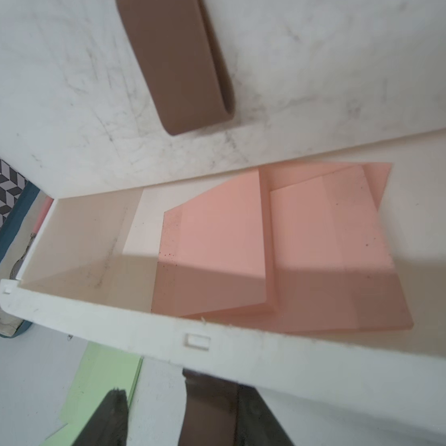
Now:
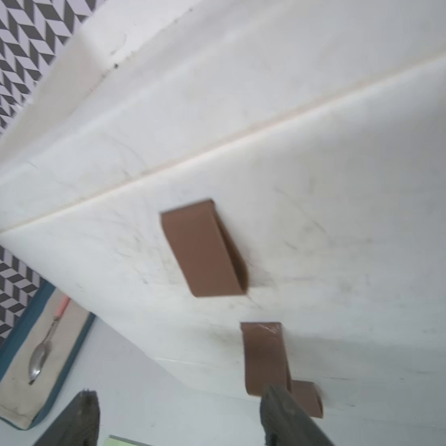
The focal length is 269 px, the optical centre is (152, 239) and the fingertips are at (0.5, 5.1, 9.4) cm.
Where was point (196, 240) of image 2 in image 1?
[171, 41]
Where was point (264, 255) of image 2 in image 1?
[255, 60]
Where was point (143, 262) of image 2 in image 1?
[104, 99]
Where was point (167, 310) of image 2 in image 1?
[141, 182]
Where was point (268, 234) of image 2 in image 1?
[261, 15]
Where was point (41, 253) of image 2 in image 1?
out of view
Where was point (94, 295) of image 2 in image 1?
[54, 171]
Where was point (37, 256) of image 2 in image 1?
out of view
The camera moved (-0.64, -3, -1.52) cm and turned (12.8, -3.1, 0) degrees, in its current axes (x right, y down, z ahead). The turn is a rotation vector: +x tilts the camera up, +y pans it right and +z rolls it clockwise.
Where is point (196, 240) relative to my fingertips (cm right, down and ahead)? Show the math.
Same point in image 1: (171, 41)
Lens distortion: small
With the camera's turn undone = (171, 41) rotated by (-12.8, 3.1, 0) degrees = (183, 121)
Shift in y = 121 - 240 = -119 px
Pixels from centre = 121 - 239 = -118 px
Depth = (focal length · move down - pixels from centre · move ahead) / shift = (269 · (-3) - (-118) · (-1.52)) / (-119) = (-807 - 179.36) / (-119) = -986.36 / (-119) = 8.3 cm
Right of the camera = (x - centre x) · depth / focal length = (196 - 152) · 8.3 / 269 = 1.4 cm
Down from the camera = (y - centre y) · depth / focal length = (240 - 239) · 8.3 / 269 = 0.0 cm
Offset = (right, down, depth) - fingertips = (1.4, 0.0, 8.3) - (0.5, 5.1, 9.4) = (0.9, -5.1, -1.1) cm
Is that point where the fingertips would close? no
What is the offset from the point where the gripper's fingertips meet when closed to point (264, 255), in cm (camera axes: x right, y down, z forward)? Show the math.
Same point in image 1: (255, 60)
Lens distortion: small, but non-square pixels can throw off triangulation
Depth ≈ 9.1 cm
Right of the camera = (x - centre x) · depth / focal length = (264 - 152) · 9.1 / 269 = 3.8 cm
Down from the camera = (y - centre y) · depth / focal length = (255 - 239) · 9.1 / 269 = 0.5 cm
Offset = (right, down, depth) - fingertips = (3.8, 0.5, 9.1) - (0.5, 5.1, 9.4) = (3.3, -4.6, -0.3) cm
Is that point where the fingertips would close? no
